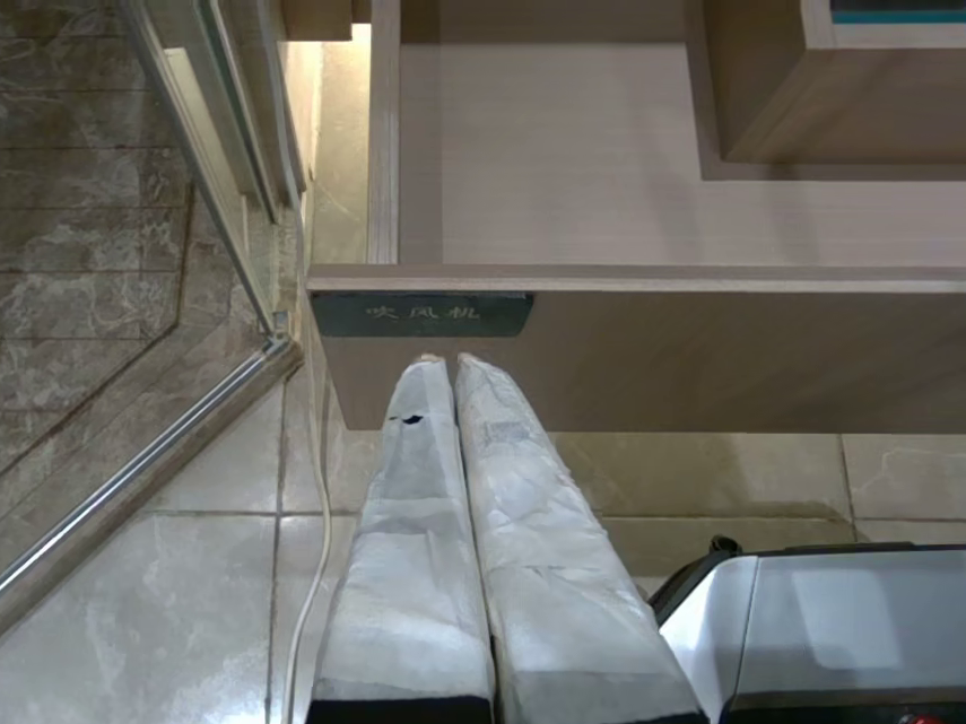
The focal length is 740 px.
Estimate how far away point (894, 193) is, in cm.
51.8
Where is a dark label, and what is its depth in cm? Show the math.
Pixel: (353, 312)
Edge pixels: (315, 314), (529, 314)
Size in pixels = 529 − 315 = 214 px
Physical size ≈ 9.1 cm
Depth = focal length × physical size ÷ size in pixels = 740 × 9.1 ÷ 214 = 31.5 cm
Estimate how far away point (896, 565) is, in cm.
46.7
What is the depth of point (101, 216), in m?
0.77
